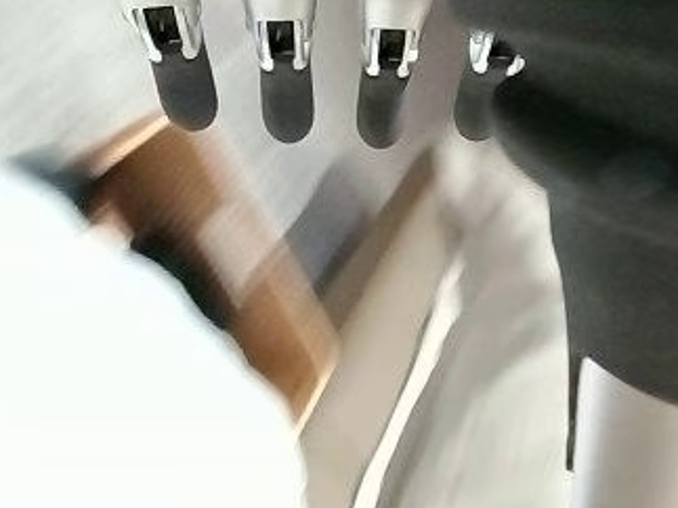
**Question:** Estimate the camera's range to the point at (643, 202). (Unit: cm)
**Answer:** 6.3 centimeters from the camera.

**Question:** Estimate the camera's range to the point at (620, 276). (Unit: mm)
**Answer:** Roughly 72 millimeters.

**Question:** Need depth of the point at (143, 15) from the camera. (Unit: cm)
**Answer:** Somewhere near 15.5 centimeters.

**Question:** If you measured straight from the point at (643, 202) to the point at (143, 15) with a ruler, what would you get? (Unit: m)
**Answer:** Just about 0.130 meters.

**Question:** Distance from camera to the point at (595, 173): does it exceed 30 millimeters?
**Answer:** yes

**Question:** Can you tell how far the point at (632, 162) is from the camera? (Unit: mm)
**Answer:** The camera is 63 millimeters from the point at (632, 162).

